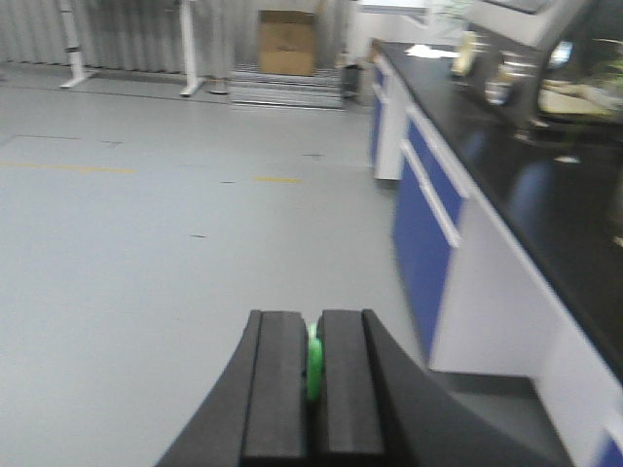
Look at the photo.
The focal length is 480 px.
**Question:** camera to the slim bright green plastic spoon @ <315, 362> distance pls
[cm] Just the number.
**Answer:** 9.7

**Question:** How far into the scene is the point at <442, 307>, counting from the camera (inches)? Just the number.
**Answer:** 52.4

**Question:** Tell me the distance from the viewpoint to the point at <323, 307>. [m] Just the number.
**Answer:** 1.753

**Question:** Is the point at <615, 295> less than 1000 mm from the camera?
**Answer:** yes

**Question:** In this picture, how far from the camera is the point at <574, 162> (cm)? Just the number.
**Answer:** 112.9

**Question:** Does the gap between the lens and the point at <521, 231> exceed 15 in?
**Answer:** yes

